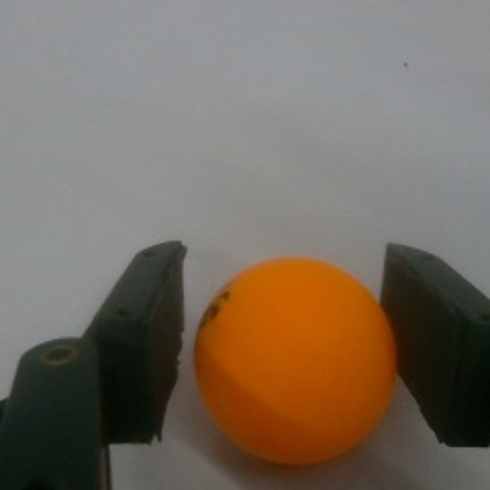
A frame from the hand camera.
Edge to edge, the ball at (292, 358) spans four centimetres.
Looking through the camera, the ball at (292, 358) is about eight centimetres away.
